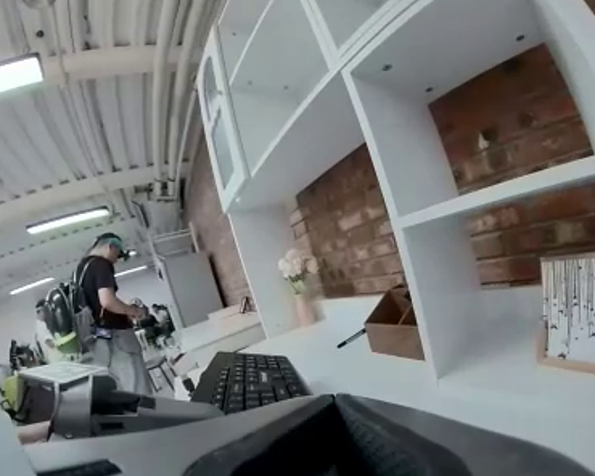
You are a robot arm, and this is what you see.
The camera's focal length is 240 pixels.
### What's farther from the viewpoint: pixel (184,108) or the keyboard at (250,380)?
pixel (184,108)

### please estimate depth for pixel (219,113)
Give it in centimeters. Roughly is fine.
83 cm

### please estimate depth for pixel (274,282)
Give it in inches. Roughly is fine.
38 in

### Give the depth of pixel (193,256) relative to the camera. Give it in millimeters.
2967 mm

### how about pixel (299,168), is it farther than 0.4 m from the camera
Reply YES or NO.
YES

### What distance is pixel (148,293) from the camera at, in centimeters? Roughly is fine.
415 cm

